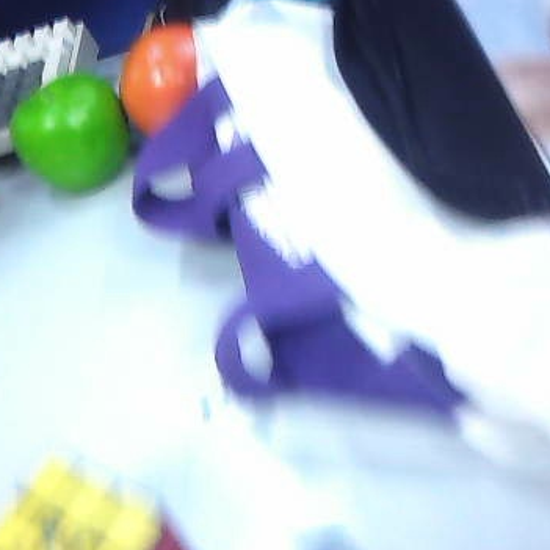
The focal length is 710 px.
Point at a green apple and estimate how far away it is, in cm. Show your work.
Location: (66, 130)
Edges: (47, 85), (96, 185)
Apparent size = √((96 - 47)² + (185 - 85)²) = 111 px
Actual size ≈ 7.4 cm
Distance from the camera = focal length · actual size / apparent size = 710 · 7.4 / 111 = 47.3 cm
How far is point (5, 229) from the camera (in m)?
0.506
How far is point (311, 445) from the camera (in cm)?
28.5
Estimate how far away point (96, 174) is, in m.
0.489
